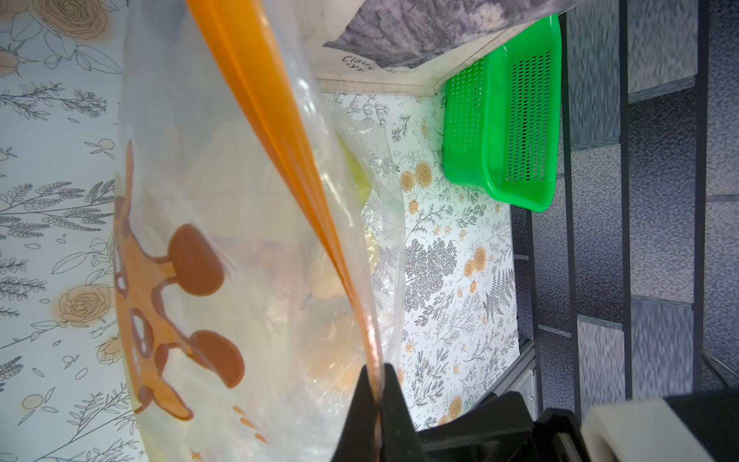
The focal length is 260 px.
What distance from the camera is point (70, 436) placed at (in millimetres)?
194

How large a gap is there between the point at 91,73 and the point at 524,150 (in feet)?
2.074

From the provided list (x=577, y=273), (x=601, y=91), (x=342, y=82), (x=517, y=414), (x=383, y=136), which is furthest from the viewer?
(x=577, y=273)

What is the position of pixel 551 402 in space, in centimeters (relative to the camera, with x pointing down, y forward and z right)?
(42.9, 68.8, 47.2)

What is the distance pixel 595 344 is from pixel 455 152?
544 mm

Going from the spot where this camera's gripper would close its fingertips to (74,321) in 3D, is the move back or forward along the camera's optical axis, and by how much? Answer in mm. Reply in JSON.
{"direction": "forward", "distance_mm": 98}

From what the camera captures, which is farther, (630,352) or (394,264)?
(630,352)

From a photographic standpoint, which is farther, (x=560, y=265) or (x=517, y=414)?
(x=560, y=265)

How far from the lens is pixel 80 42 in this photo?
193 millimetres

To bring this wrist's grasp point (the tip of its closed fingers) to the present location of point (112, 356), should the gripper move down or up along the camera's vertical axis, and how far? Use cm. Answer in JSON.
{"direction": "down", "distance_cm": 4.5}

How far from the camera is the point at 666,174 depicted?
461 millimetres

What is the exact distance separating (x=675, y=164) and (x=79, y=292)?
2.633 feet

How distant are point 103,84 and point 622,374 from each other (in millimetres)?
918

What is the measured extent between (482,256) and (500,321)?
0.533ft

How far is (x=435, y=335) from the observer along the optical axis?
45.0cm

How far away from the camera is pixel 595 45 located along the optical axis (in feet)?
1.664

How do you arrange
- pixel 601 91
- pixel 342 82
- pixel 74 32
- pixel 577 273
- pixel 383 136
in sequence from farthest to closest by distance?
1. pixel 577 273
2. pixel 601 91
3. pixel 383 136
4. pixel 342 82
5. pixel 74 32

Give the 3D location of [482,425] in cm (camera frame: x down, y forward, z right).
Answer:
(10.7, 15.2, 6.3)

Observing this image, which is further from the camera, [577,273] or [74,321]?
[577,273]

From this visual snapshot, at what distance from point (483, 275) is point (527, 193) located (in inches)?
6.98

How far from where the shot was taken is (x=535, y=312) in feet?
2.222

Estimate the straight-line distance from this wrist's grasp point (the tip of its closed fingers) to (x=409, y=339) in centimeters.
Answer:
33.9

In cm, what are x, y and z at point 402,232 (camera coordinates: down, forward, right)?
(0.4, 39.7, 4.5)

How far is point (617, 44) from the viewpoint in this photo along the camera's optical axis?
0.483 meters

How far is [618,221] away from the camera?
0.521 m

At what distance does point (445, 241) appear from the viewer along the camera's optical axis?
0.463 metres

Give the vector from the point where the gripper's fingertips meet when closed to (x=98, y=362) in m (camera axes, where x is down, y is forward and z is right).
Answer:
(0.046, 0.106, -0.214)
